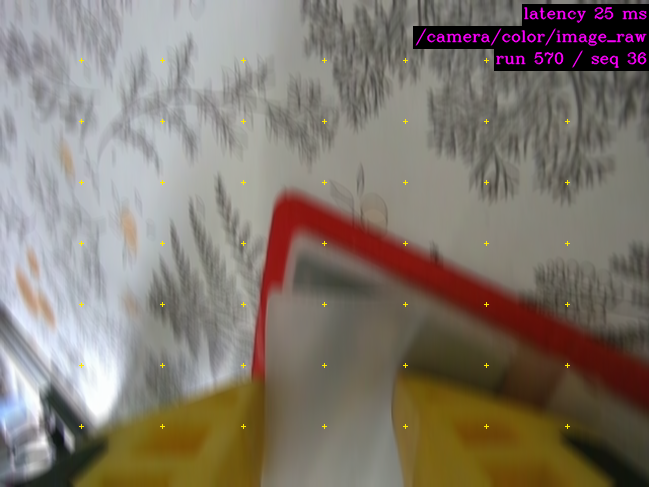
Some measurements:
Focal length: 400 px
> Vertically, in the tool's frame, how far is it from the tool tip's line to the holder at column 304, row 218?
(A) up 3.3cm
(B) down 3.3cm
(A)
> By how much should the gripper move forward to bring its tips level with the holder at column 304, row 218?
2.8cm
